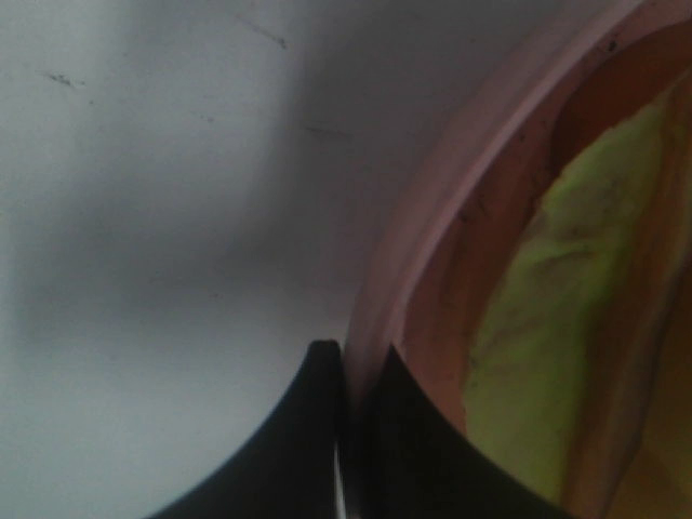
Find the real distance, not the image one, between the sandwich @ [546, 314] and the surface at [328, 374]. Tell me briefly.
I get 5.6 cm.
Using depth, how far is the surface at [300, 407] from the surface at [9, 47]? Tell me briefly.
Just about 8.7 cm.
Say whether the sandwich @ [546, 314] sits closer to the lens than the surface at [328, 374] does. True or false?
false
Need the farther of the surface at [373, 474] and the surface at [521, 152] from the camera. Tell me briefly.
The farther one is the surface at [521, 152].
